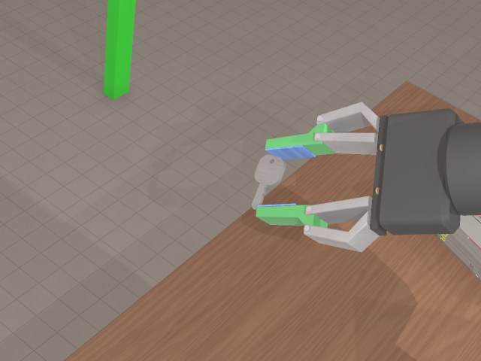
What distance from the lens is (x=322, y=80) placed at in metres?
2.247

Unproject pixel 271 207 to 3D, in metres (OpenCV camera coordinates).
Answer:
(0.025, 0.021, 0.639)

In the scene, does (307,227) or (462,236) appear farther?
(462,236)

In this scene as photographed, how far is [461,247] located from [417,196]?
0.389 metres

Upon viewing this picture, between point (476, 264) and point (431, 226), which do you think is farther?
point (476, 264)

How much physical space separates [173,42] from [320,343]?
62.00 inches

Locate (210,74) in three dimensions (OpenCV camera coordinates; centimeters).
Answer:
(-8.0, -28.7, 218.6)

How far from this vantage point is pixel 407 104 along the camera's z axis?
1153mm

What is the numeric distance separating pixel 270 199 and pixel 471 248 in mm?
237

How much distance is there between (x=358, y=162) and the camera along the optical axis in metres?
1.042

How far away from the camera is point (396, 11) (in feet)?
8.518

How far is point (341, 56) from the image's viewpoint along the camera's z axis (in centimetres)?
235.3

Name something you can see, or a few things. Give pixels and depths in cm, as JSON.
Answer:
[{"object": "key", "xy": [267, 176], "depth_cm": 66.3}]

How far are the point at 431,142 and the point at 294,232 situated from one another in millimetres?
370

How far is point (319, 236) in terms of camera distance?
60.5 cm

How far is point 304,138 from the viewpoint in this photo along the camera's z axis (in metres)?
0.645

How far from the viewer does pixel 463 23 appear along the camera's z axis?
260.6 centimetres

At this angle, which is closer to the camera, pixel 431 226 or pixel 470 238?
pixel 431 226
